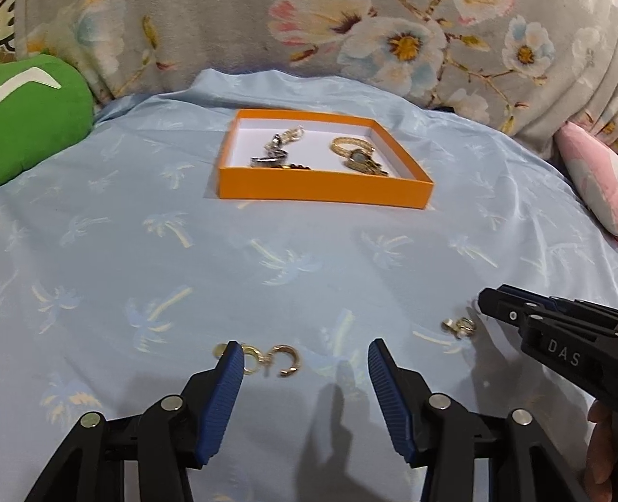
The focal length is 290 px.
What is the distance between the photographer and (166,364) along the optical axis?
130mm

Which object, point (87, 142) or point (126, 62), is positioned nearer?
point (87, 142)

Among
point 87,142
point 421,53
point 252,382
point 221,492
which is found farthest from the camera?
point 421,53

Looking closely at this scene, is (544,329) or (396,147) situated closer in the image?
(544,329)

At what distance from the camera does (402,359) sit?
0.498 feet

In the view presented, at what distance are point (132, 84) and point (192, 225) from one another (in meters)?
0.449

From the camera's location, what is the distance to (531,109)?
1.663 ft

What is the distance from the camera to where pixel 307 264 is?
0.203 m

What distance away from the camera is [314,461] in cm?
10.5

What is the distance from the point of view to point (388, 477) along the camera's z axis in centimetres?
10.0

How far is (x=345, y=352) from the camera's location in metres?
0.152

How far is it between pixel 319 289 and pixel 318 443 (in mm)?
96

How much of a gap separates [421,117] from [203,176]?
391 mm

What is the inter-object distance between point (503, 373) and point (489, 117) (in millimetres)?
660

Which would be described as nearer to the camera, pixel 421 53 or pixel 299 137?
pixel 299 137

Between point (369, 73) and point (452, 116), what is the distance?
0.210 m

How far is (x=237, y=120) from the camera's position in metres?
0.364

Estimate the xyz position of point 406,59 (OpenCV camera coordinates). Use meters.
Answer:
(0.191, -0.381, 0.468)

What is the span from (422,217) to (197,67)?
0.474 m

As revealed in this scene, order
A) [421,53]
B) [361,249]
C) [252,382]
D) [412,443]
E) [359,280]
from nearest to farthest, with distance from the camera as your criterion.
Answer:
[412,443], [252,382], [359,280], [361,249], [421,53]

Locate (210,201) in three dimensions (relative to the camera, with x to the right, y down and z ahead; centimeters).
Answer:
(-8.7, -4.4, 24.6)

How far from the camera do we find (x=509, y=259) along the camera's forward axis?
24.4 centimetres

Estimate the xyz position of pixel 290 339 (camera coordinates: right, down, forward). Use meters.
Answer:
(-0.010, 0.048, 0.154)
